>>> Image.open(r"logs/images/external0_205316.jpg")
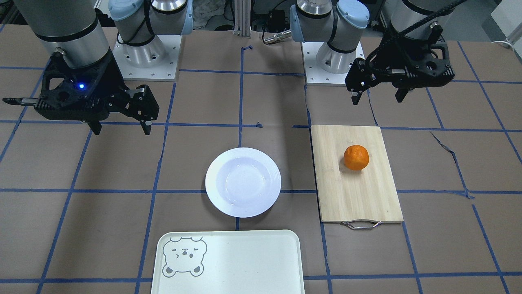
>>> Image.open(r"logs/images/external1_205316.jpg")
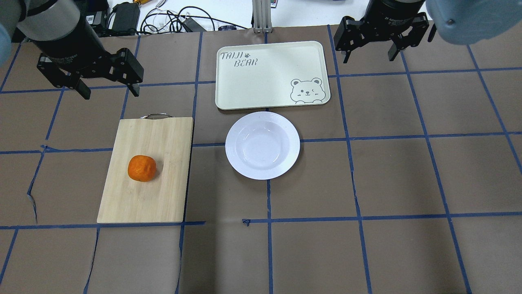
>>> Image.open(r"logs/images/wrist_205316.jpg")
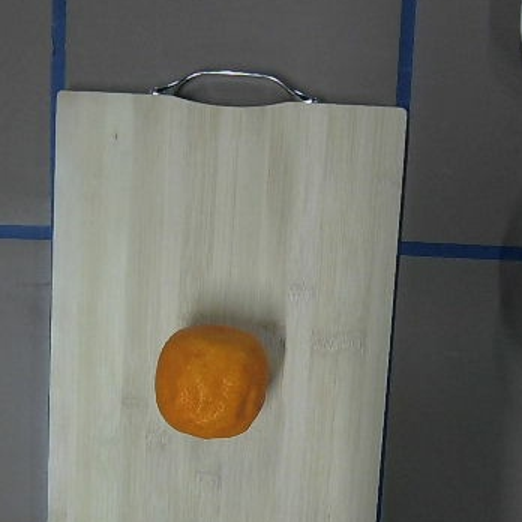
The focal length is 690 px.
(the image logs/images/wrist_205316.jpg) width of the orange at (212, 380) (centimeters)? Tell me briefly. A grasp on the orange at (212, 380) requires a jaw opening of about 7.5 cm.
